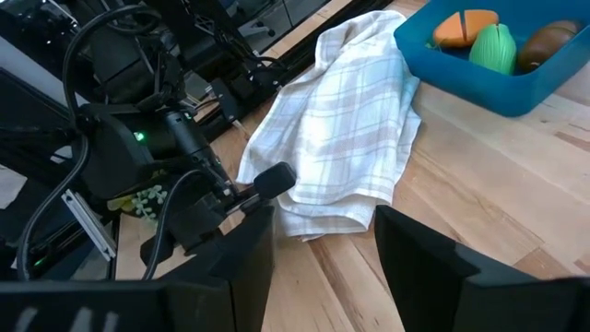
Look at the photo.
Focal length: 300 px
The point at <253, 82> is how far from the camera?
57.5 cm
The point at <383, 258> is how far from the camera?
9.5 cm
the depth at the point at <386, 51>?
44.1 cm
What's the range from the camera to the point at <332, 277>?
31.5 cm
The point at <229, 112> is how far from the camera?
58.0 cm
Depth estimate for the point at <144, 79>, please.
29.1 cm
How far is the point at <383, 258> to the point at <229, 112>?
52.9 cm
